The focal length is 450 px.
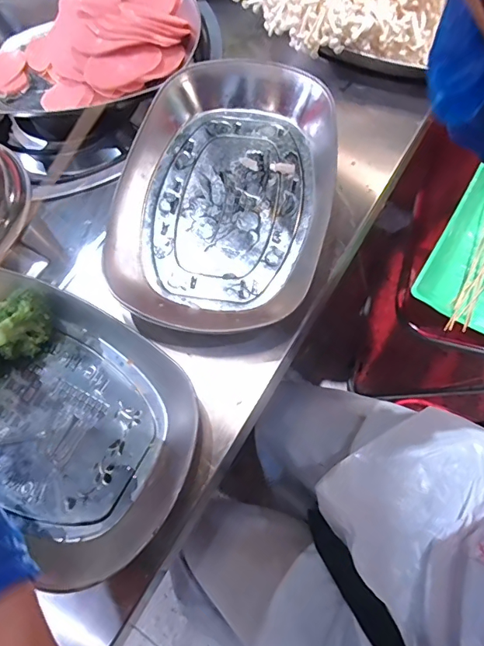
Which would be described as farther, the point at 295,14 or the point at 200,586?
the point at 200,586

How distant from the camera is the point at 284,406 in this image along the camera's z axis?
0.579 m

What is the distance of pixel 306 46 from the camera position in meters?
0.393

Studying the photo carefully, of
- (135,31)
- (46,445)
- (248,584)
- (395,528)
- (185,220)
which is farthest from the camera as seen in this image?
(248,584)

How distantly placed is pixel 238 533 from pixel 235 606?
7.6 cm

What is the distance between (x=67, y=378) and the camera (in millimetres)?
320

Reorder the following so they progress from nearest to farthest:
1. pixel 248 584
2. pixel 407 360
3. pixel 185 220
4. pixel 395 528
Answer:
pixel 185 220
pixel 395 528
pixel 248 584
pixel 407 360

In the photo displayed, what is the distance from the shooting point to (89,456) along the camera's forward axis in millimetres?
300

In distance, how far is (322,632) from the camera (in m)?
0.440

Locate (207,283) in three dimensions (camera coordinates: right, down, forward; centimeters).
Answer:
(-2.6, -3.0, 33.8)

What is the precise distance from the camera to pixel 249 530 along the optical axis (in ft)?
1.747

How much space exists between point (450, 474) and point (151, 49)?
0.506 metres

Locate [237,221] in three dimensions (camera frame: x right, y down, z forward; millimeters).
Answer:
(-4, -81, 358)

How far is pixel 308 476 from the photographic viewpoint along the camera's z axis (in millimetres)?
544

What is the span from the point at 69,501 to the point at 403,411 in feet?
1.351

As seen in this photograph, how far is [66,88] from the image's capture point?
0.425 m

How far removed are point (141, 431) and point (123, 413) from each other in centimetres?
1.8

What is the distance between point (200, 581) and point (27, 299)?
414 mm

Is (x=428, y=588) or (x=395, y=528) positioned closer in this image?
(x=428, y=588)

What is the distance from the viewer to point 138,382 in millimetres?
315

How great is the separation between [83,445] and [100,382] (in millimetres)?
44

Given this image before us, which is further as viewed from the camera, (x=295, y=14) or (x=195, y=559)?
(x=195, y=559)

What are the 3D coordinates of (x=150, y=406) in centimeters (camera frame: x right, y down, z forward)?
(-6.3, 5.8, 30.9)
